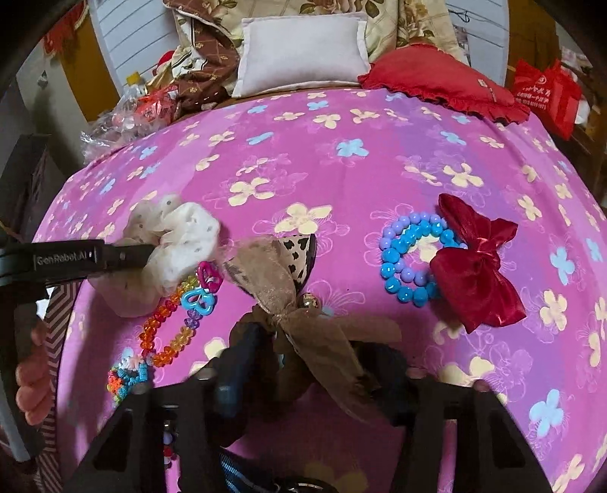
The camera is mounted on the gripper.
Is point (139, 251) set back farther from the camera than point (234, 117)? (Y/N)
N

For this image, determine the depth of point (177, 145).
~33.0 cm

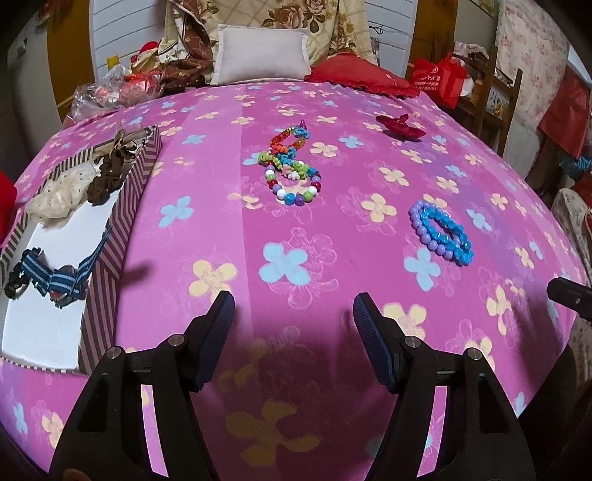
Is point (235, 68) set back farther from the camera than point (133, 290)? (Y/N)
Y

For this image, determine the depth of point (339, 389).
~11.0 cm

